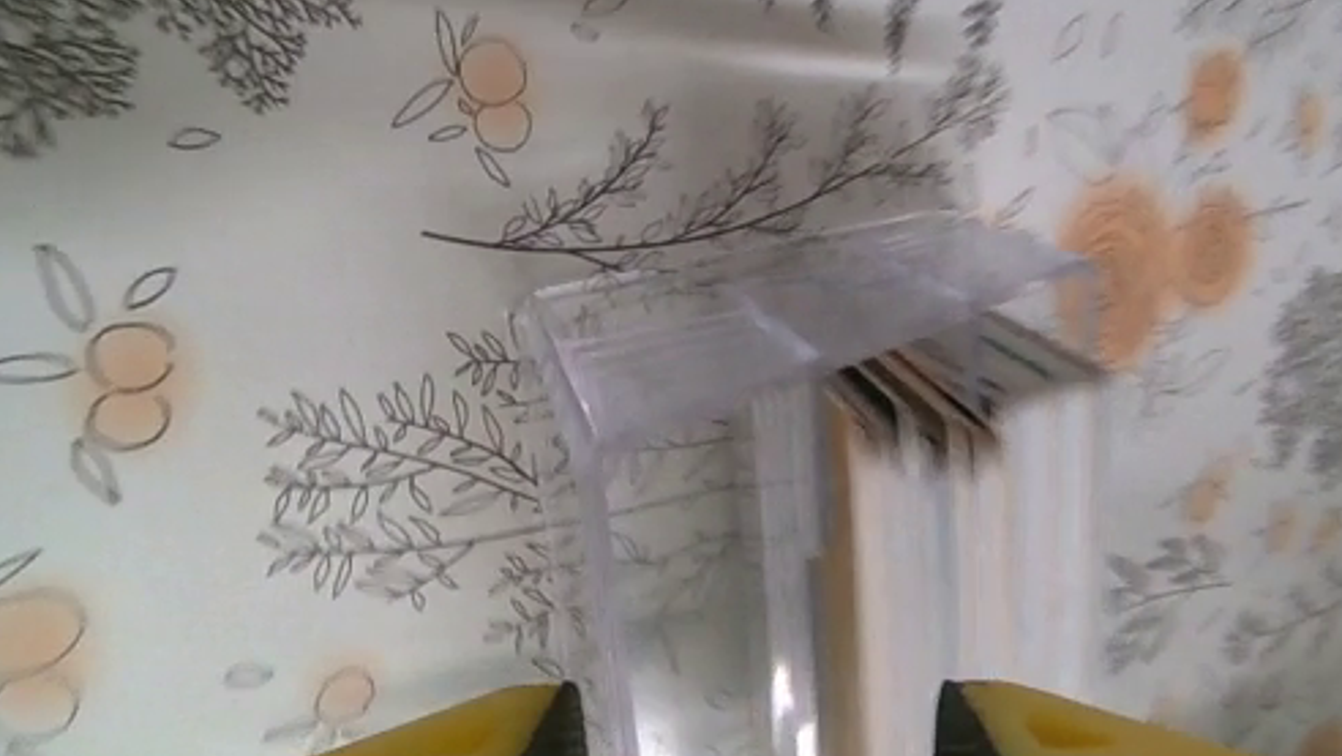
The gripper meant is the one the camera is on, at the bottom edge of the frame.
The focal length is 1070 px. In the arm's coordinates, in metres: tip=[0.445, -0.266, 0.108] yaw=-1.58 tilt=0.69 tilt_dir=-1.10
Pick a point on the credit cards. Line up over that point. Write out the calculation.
Credit cards: pixel (953, 506)
Spot straight below the gripper: (432, 505)
Error right in the image ≈ 0.039 m
Error up in the image ≈ 0.009 m
Image right, in the arm's axes = (cos(yaw), sin(yaw)) = (cos(-1.58), sin(-1.58)) = (-0.009, -1.000)
Image up, in the arm's axes = (-sin(yaw), cos(yaw)) = (1.000, -0.009)
Move = error right × image right + error up × image up = 0.039 × (-0.009, -1.000) + 0.009 × (1.000, -0.009) = (0.009, -0.039) m
New position = tip + move = (0.445, -0.266) + (0.009, -0.039) = (0.454, -0.305) m
Length of the move = √(0.009² + (-0.039)²) = 0.040 m
Lined up to begin with (within 0.02 m)? 0.040 ≥ 0.02, so no
